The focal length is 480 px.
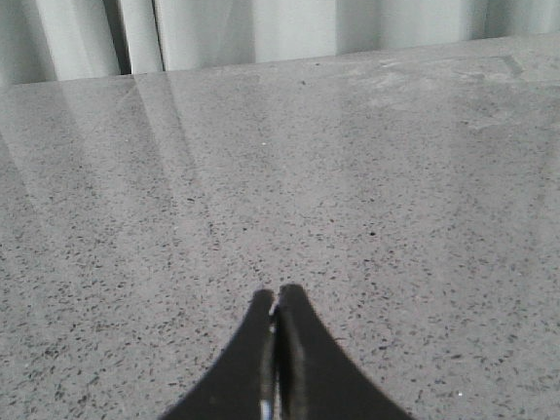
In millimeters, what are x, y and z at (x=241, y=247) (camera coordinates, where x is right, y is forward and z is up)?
(-23, 284, -22)

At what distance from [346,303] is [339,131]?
222mm

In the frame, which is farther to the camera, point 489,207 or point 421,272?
point 489,207

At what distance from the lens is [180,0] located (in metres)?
0.61

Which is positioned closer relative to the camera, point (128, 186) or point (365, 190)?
point (365, 190)

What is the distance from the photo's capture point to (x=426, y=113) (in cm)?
43.1

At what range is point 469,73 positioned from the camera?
512 millimetres

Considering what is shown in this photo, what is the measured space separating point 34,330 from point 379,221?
0.643ft

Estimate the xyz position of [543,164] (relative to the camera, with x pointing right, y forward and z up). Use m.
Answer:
(0.181, 0.328, 0.032)

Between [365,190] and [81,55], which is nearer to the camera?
[365,190]

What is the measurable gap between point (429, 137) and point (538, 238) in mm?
146

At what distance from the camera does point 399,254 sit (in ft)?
0.85

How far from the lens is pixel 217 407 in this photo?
69 millimetres

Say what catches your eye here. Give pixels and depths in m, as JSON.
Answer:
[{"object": "table", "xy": [357, 184], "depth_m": 0.333}]

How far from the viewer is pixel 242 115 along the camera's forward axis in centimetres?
49.0

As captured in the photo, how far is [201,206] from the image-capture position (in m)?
0.33

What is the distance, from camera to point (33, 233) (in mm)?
329

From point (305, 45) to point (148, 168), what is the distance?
34.2 centimetres
